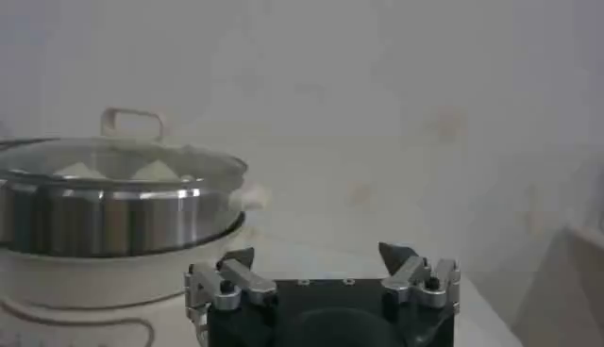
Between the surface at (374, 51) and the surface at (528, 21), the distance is 30.0 centimetres.
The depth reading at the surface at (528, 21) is 59.4 centimetres.
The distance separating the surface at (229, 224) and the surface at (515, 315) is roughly 72.7 centimetres.
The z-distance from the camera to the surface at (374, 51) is 64.3 centimetres.
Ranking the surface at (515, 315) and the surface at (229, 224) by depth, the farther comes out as the surface at (515, 315).
